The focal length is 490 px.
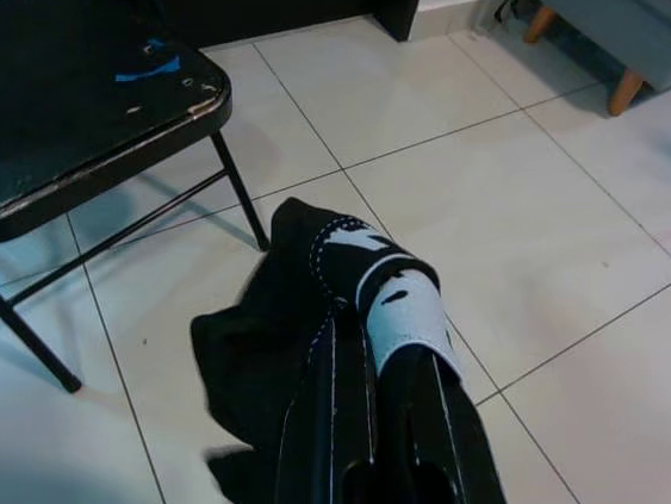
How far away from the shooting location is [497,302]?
967 millimetres

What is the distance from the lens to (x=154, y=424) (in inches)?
30.23

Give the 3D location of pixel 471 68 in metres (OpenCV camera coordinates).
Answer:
(0.375, -0.507, 1.338)

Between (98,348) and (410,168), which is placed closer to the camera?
(98,348)

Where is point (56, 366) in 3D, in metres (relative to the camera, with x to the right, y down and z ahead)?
(-0.415, 0.170, 0.730)

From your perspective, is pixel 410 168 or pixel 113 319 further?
pixel 410 168

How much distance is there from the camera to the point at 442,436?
6.9 cm

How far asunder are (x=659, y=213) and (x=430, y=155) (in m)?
0.569

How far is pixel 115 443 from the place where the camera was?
2.453ft

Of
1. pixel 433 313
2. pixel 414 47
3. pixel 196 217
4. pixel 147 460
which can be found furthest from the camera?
pixel 414 47

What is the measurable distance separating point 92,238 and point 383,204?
22.75 inches

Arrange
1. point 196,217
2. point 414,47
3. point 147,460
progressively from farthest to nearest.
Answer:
point 414,47
point 196,217
point 147,460

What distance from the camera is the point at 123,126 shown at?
1.862 feet

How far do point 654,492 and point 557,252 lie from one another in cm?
47.5

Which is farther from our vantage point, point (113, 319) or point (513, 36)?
point (513, 36)

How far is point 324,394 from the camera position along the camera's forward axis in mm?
71

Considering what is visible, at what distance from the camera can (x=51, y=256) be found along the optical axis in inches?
34.96

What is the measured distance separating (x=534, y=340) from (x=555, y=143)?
0.562 m

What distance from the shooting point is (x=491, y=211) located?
1084mm

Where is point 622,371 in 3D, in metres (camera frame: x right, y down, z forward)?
(0.553, 0.229, 0.930)

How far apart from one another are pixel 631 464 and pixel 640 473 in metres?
0.020

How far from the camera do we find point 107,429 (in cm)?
75.6

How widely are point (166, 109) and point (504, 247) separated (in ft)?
2.425
